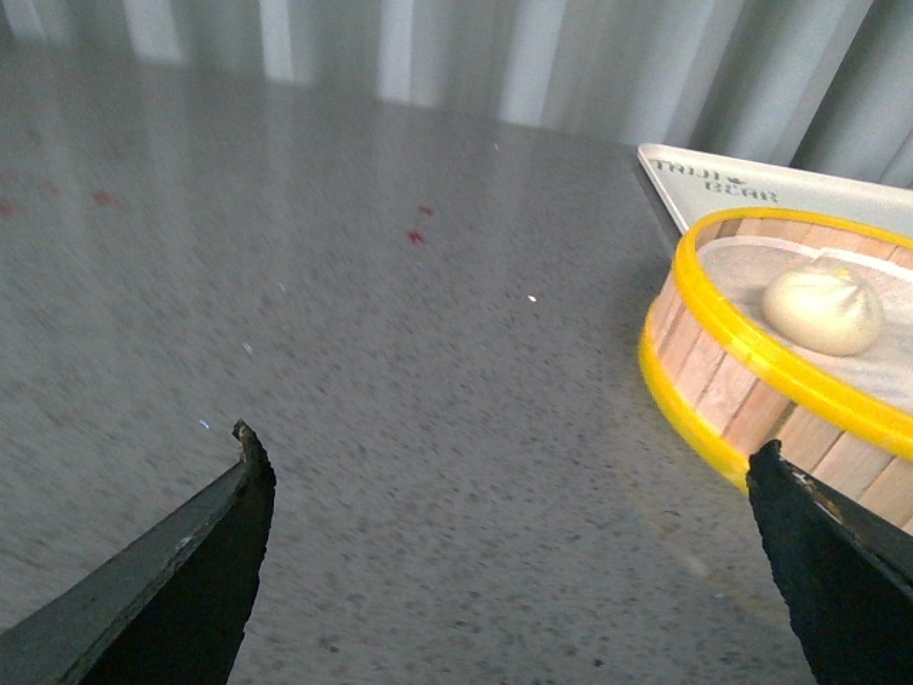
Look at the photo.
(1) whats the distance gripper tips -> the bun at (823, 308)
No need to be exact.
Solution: approx 267 millimetres
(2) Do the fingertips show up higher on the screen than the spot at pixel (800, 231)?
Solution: no
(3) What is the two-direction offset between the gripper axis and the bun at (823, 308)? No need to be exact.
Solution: right: 182 millimetres / down: 58 millimetres
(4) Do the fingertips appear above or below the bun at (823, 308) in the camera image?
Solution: below
